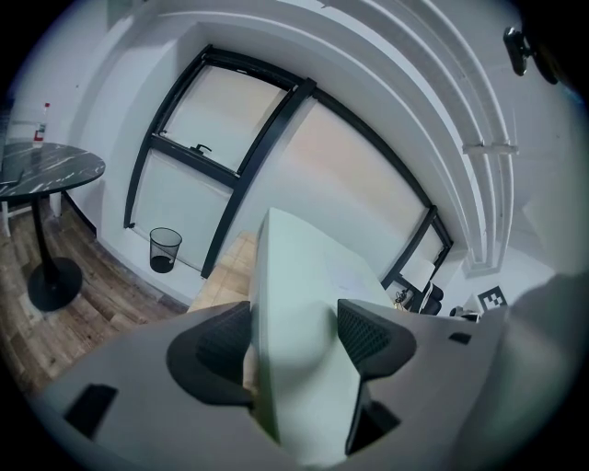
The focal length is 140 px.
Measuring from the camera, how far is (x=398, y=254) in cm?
125.6

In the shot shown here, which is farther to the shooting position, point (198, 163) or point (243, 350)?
point (198, 163)

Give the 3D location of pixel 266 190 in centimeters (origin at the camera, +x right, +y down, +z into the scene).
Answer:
(-19.6, -30.7, 90.5)

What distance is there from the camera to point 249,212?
3.057 feet

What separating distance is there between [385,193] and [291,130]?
890 mm

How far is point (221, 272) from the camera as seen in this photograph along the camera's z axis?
302 millimetres

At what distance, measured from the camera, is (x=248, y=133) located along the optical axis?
764 mm

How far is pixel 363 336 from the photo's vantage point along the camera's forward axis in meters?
0.06

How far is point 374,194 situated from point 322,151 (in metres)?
0.54

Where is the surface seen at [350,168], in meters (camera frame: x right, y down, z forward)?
(0.405, -0.500, 0.933)

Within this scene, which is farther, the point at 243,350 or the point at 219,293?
the point at 219,293

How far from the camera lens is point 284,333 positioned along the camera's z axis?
7.5 cm

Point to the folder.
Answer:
(295, 313)

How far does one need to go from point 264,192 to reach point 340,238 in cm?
68.5

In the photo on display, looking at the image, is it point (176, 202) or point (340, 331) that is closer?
point (340, 331)

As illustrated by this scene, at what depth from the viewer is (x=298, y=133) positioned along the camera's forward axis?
2.670 feet

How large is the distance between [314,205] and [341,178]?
0.942 feet

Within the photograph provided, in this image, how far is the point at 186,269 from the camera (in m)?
0.95
